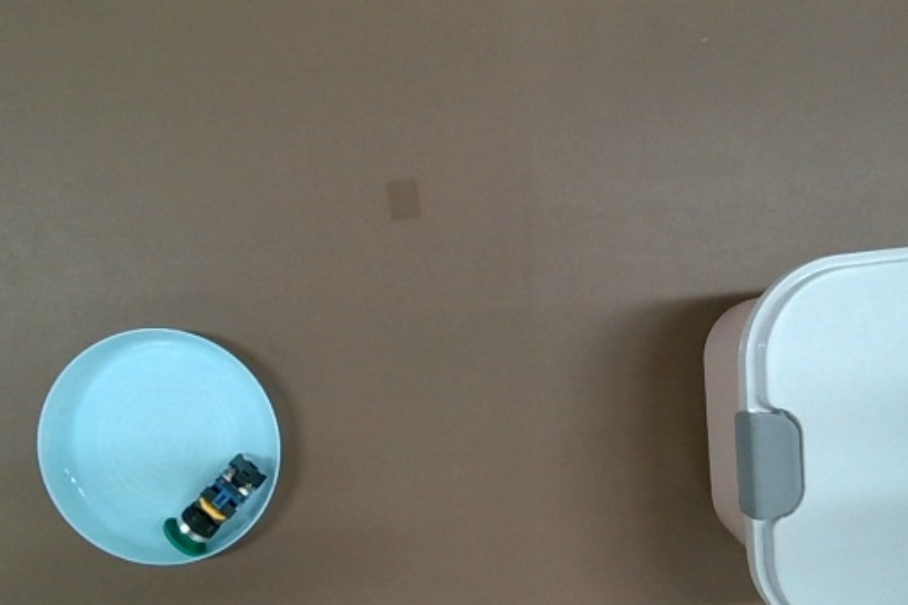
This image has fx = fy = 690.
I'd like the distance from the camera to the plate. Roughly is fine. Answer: 547 millimeters
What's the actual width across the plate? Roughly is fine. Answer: 187 millimeters
